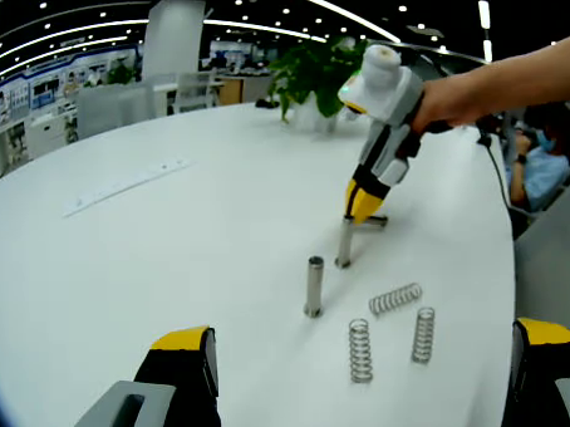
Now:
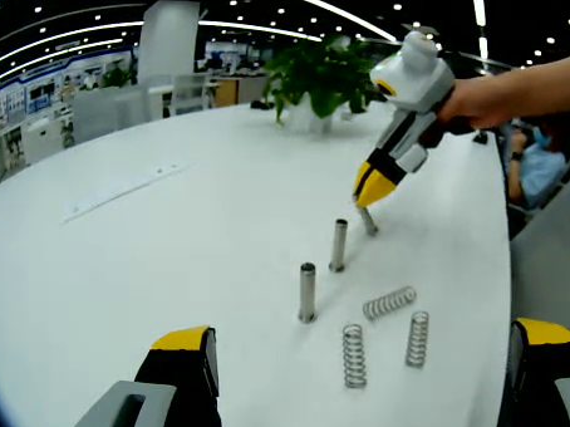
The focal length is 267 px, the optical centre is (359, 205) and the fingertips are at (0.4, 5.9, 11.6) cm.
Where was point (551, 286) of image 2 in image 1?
[554, 286]
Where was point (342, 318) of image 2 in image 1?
[348, 313]
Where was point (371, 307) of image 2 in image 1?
[377, 302]
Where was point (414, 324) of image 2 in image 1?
[420, 320]
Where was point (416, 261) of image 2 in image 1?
[421, 259]
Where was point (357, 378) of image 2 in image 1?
[363, 373]
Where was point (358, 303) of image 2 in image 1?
[364, 298]
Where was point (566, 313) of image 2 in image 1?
[569, 313]
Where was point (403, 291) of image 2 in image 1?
[409, 288]
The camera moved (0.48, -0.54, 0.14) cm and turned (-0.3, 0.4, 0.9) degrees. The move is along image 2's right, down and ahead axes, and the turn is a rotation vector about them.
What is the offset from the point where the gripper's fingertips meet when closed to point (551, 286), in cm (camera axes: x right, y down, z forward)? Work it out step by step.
Same point in image 1: (554, 286)
Lens distortion: too large to triangulate
Depth by eye ≈ 24.9 cm
Right of the camera ≈ 23.1 cm
Down from the camera ≈ 9.8 cm
Offset = (right, down, depth) − fingertips = (23.1, 9.8, 24.9) − (0.4, 5.9, 11.6) = (22.7, 3.9, 13.3) cm
Is that point where the fingertips would close? no
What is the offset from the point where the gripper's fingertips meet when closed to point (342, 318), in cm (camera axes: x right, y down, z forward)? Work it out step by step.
Same point in image 1: (348, 313)
Lens distortion: small
Corrected for the turn = (348, 313) rotated by (0.3, -0.4, -0.9) degrees = (348, 312)
Shift in x = 348 − 342 = 6 px, too small to triangulate
Depth by eye ≈ 22.3 cm
Right of the camera ≈ -1.6 cm
Down from the camera ≈ 10.1 cm
Offset = (right, down, depth) − fingertips = (-1.6, 10.1, 22.3) − (0.4, 5.9, 11.6) = (-2.0, 4.2, 10.7) cm
Is that point where the fingertips would close? no
